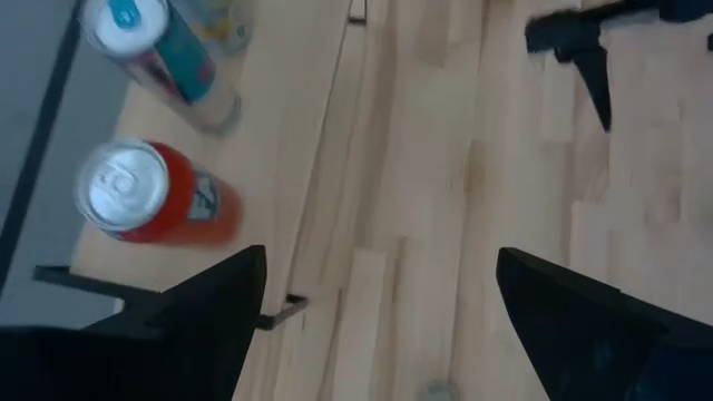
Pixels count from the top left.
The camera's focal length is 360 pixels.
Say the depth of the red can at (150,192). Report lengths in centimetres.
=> about 20.6 centimetres
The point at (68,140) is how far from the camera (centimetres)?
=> about 138.7 centimetres
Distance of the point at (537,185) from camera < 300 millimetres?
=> no
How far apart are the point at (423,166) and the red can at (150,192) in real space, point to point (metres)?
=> about 0.346 metres
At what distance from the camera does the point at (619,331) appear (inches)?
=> about 2.5 inches
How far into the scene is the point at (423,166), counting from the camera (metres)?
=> about 0.480 metres
